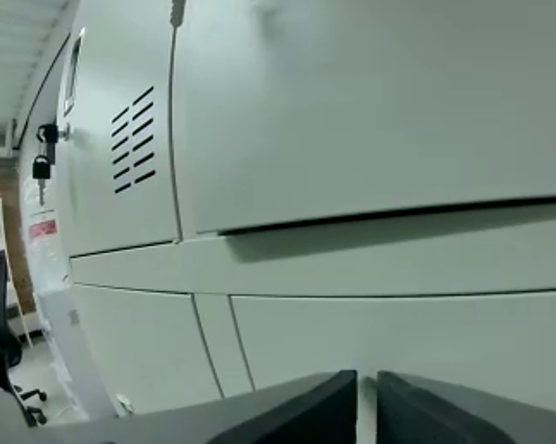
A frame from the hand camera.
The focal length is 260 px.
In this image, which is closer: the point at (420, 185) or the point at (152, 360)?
The point at (420, 185).
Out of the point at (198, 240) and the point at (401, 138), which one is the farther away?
The point at (198, 240).
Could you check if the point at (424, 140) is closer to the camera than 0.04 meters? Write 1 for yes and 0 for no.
0
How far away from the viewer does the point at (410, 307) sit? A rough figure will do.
0.08 meters.
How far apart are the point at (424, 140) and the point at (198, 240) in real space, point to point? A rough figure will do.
0.12 meters.
